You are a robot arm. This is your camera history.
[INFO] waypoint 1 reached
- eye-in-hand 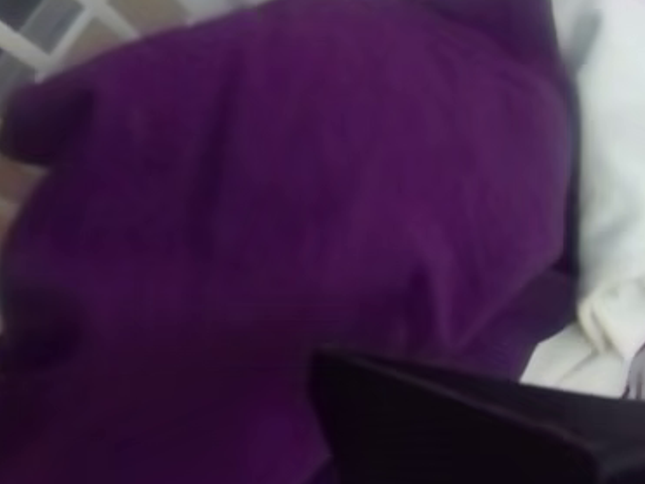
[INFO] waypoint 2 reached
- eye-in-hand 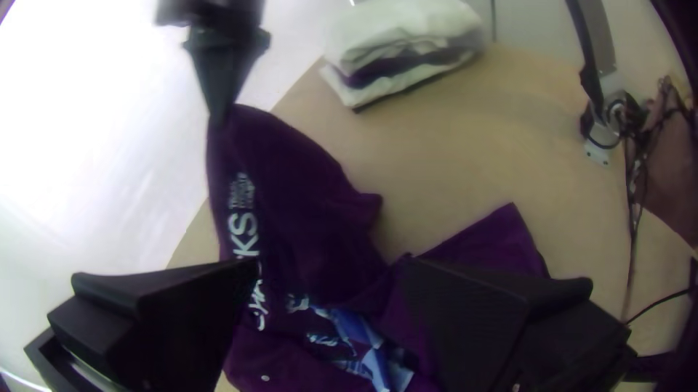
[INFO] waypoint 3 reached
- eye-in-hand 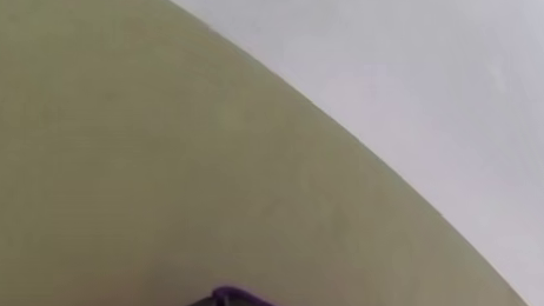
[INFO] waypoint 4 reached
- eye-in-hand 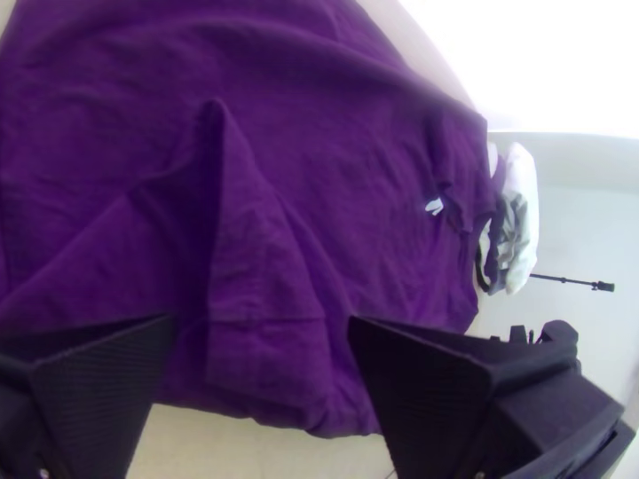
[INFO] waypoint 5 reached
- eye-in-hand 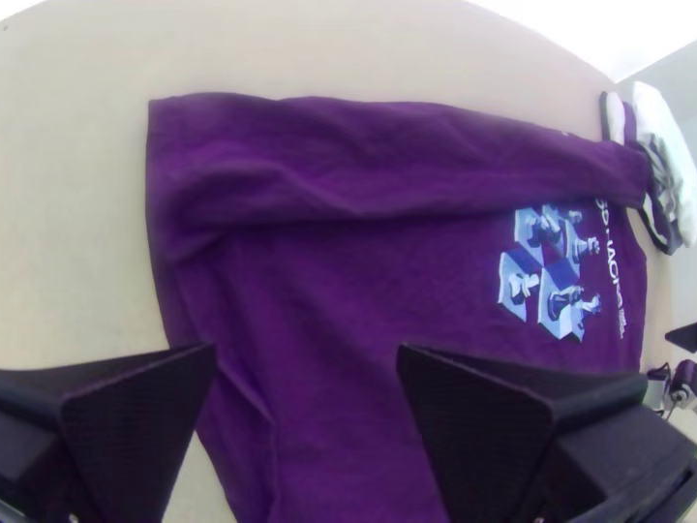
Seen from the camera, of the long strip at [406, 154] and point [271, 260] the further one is the long strip at [406, 154].
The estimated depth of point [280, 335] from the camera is 21 centimeters.
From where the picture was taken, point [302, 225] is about 22 centimeters away.
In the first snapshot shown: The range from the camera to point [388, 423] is 9 centimeters.
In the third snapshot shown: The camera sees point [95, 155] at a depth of 16 centimeters.
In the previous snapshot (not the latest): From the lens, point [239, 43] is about 13 centimeters away.
